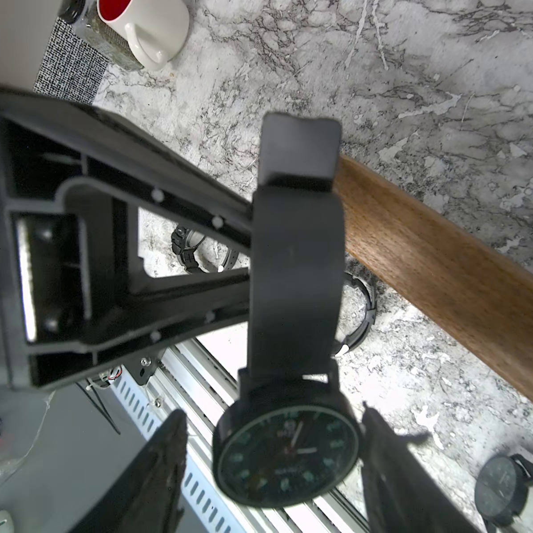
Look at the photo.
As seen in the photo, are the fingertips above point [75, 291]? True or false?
False

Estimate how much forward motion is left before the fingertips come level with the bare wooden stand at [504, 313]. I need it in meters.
About 0.066 meters

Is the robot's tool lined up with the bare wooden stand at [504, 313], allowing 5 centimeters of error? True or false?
False

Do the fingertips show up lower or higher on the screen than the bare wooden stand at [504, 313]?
Lower

